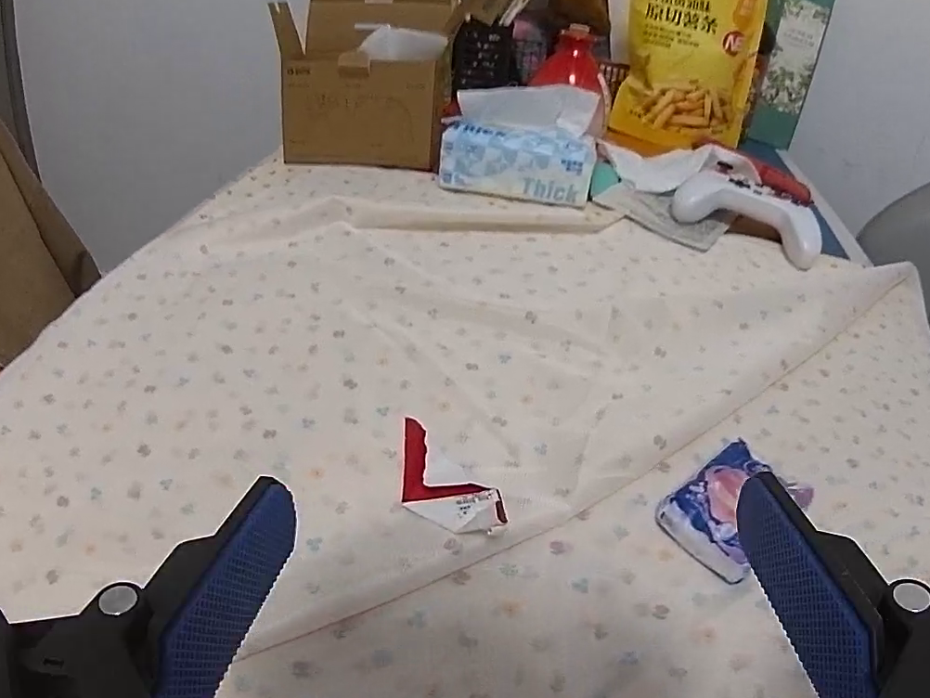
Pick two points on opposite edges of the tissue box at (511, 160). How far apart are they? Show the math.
Actual size ≈ 13.7 cm
Opposite edges: (440, 150), (591, 173)
Apparent size = √((591 − 440)² + (173 − 150)²) = 153 px
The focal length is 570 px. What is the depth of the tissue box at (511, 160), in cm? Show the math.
Depth = focal length × actual size ÷ apparent size = 570 × 13.7 ÷ 153 = 51.0 cm
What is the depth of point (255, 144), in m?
1.078
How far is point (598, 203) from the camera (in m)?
0.527
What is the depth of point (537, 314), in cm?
36.5
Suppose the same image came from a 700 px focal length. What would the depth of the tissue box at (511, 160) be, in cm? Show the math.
Depth = focal length × actual size ÷ apparent size = 700 × 13.7 ÷ 153 = 62.7 cm
